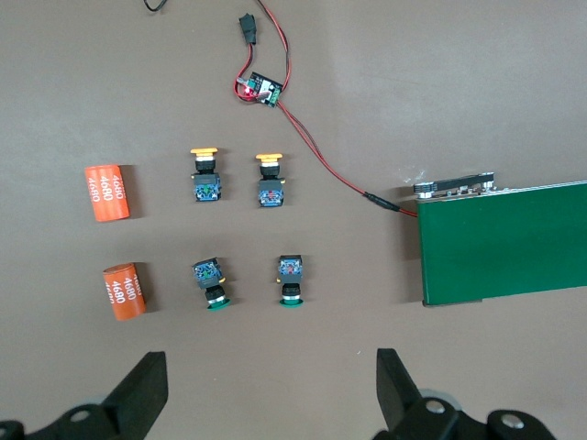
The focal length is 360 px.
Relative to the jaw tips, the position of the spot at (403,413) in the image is lower.
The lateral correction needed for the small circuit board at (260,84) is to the left.
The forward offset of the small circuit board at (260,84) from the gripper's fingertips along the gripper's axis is 14.7 inches.
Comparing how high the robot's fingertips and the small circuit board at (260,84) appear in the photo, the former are lower.
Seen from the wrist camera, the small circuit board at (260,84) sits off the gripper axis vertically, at 9.2 inches up.
